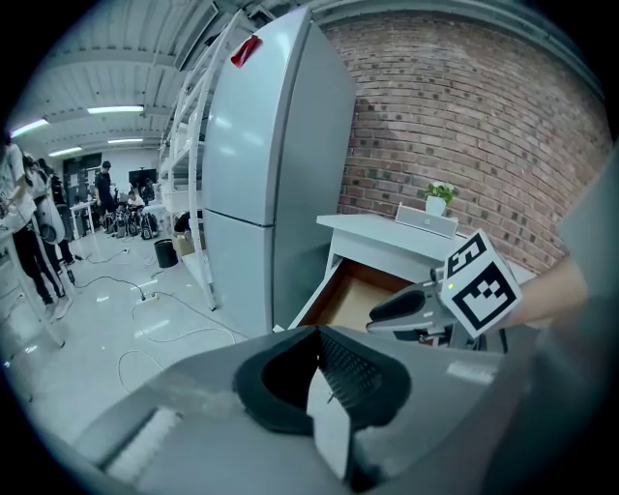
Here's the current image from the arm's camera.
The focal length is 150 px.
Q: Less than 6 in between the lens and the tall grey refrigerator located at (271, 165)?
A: no
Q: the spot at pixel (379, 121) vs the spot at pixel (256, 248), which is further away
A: spot at pixel (379, 121)
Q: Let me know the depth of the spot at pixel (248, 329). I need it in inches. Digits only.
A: 27.0
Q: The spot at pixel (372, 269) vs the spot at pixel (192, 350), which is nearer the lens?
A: spot at pixel (372, 269)
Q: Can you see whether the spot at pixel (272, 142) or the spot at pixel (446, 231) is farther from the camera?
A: spot at pixel (446, 231)
